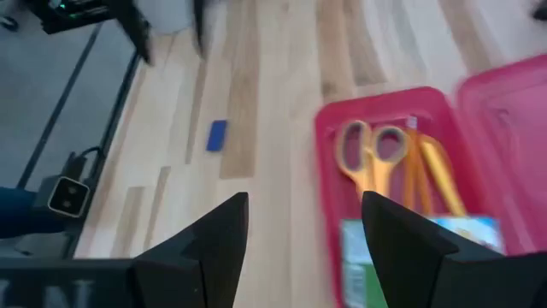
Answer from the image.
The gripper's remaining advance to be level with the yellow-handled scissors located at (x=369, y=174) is 0.173 m.
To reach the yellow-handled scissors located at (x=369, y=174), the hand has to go right.
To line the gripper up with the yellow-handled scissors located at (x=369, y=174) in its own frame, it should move 0.092 m right and 0.067 m down.
